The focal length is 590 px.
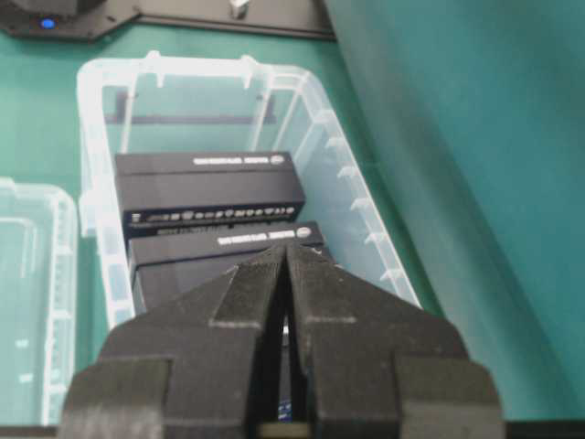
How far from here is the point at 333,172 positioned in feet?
1.52

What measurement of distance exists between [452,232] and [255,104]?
250 millimetres

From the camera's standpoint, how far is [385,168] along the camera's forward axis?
0.70 metres

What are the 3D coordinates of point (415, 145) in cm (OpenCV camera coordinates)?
(14.4, -9.3, 67.7)

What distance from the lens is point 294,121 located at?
1.664 feet

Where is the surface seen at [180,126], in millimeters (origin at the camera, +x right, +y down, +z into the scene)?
(-90, -84, 493)

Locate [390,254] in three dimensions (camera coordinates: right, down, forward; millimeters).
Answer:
(69, 19, 406)

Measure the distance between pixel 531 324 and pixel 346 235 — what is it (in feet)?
0.67

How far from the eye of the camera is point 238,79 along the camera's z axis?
18.57 inches

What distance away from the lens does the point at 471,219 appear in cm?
59.5

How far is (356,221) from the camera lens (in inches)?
17.02

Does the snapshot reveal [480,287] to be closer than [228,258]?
No

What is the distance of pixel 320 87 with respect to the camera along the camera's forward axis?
49.1 cm

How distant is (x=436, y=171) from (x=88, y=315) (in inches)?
15.11

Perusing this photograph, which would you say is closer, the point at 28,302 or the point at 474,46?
the point at 28,302

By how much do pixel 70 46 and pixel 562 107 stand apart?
0.52m

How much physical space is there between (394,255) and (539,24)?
275 mm

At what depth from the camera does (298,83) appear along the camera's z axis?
19.43 inches

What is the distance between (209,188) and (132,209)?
62mm

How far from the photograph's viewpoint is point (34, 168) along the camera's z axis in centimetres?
55.8

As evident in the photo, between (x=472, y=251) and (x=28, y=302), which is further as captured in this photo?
(x=472, y=251)
